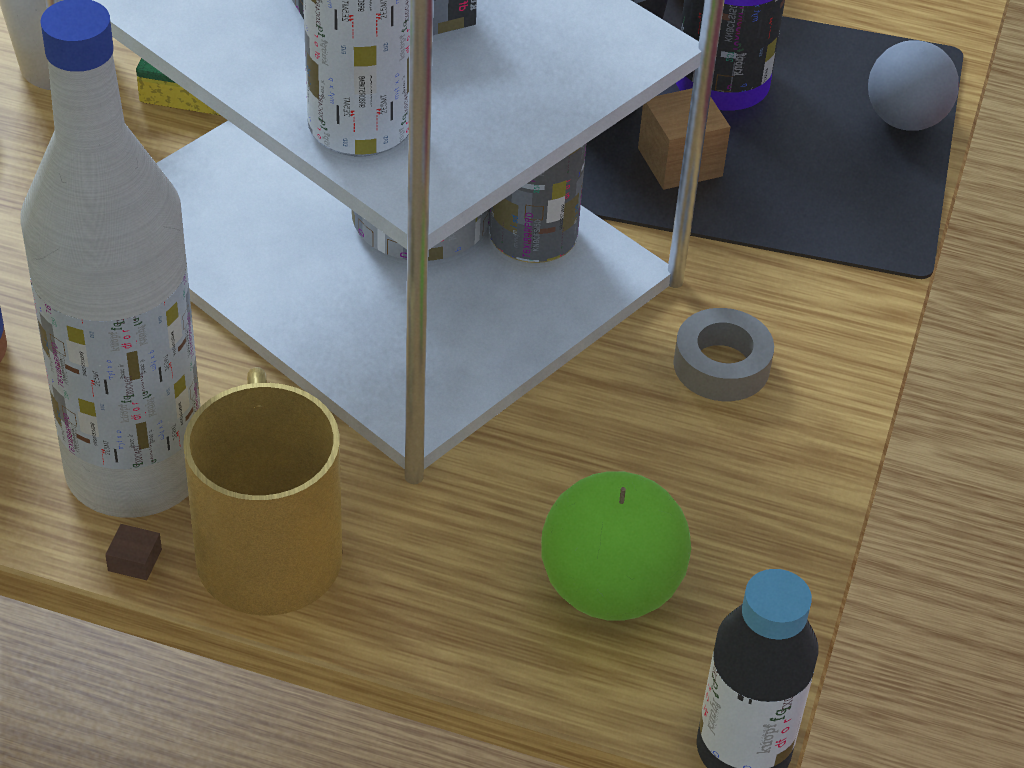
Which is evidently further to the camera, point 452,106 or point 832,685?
point 832,685

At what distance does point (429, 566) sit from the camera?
111.7cm

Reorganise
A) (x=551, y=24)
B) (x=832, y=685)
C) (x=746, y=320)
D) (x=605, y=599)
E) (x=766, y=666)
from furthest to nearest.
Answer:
(x=832, y=685) > (x=746, y=320) > (x=551, y=24) > (x=605, y=599) > (x=766, y=666)

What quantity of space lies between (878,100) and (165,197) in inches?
20.68

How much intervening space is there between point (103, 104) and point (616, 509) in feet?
1.043

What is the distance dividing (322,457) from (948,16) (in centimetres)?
60.8

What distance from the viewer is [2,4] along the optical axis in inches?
51.88

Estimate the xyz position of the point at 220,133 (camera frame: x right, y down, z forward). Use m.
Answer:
(-0.181, -0.156, 1.324)

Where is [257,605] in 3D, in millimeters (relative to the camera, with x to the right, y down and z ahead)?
(-130, 113, 1085)

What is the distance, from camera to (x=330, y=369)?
1.194 meters

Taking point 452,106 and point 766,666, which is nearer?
point 766,666

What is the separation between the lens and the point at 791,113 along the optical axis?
4.502 ft

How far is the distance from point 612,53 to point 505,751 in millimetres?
1039

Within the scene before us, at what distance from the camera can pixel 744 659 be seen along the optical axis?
3.185 ft

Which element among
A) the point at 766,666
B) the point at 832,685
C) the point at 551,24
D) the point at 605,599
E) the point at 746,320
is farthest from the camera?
the point at 832,685

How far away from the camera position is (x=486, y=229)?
1.266 meters

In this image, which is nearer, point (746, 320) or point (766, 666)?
point (766, 666)

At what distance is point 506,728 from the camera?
1.060 metres

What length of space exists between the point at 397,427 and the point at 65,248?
245 millimetres

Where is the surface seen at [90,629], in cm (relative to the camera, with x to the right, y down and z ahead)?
(-41.5, 24.2, 209.9)

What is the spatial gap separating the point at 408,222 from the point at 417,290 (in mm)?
43

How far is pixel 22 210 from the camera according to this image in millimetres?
1012

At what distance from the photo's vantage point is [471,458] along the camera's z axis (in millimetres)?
1168
